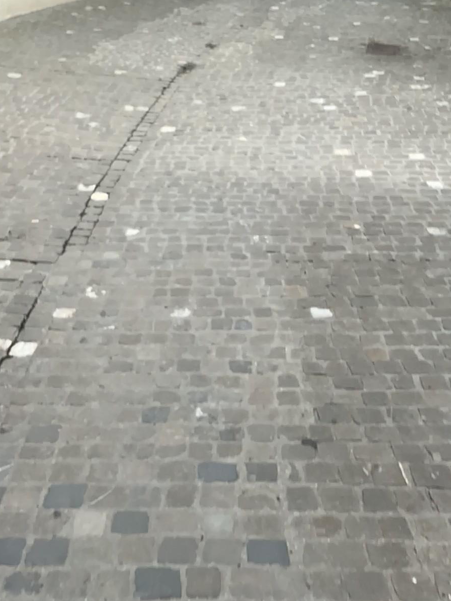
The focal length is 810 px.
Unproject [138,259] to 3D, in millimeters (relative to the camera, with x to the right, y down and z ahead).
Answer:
(-413, -194, 3848)

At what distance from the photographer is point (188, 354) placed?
304cm

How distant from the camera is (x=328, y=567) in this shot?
203cm

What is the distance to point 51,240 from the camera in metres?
4.02

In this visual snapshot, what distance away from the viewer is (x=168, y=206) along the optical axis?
447 centimetres

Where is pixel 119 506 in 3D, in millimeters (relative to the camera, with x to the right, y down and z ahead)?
(-291, 566, 2233)

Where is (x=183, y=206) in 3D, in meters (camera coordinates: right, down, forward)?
(-0.23, -0.52, 4.47)

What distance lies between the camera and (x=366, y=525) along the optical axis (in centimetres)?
218

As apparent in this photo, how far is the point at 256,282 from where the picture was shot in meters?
3.63

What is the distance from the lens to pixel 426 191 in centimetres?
472

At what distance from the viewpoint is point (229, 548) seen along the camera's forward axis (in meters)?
2.09

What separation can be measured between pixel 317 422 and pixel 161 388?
0.55 metres

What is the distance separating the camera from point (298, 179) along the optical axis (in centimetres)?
487

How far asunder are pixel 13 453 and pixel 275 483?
2.61 ft
